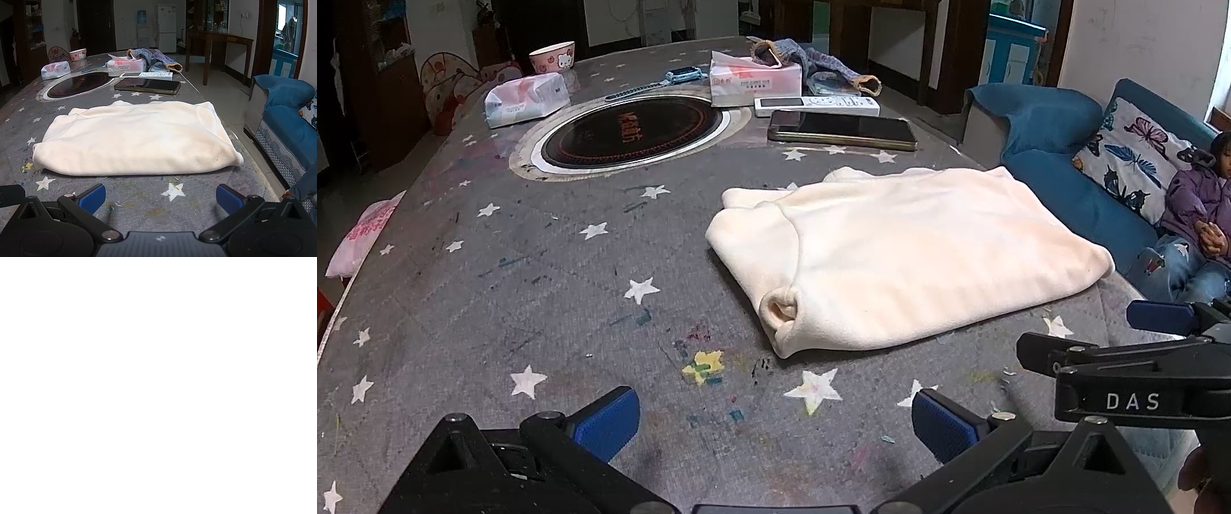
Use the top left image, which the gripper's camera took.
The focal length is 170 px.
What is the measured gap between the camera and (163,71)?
1.628ft

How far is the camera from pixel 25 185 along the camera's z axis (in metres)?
0.174

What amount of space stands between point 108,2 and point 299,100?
15.752ft

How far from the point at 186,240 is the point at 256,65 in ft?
8.623

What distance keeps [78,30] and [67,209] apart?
5101mm

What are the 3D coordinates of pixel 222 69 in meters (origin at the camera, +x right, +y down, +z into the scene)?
(1.190, -1.149, 2.951)

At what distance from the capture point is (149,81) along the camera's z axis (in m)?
0.437

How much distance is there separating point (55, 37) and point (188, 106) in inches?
172.68

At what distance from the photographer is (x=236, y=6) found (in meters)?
2.077

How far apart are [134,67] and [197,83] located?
203.0 centimetres

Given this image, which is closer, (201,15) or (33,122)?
(33,122)

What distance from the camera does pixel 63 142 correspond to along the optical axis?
8.11 inches

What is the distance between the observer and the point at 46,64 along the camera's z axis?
3.249m

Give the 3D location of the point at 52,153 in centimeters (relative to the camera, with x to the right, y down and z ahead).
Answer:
(-13.6, 3.0, 18.9)

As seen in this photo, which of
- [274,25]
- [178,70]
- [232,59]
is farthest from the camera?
[232,59]

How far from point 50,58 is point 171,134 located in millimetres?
4397

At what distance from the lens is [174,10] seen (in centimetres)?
366.2

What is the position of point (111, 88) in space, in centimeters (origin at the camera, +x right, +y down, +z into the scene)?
(-12.5, -11.0, 44.0)

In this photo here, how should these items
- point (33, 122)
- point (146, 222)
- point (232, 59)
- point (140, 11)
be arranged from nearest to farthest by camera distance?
1. point (146, 222)
2. point (33, 122)
3. point (232, 59)
4. point (140, 11)

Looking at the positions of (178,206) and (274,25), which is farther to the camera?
(274,25)

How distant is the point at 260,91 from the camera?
1.052m

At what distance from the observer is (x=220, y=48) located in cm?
278.9

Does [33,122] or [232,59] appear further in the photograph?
[232,59]
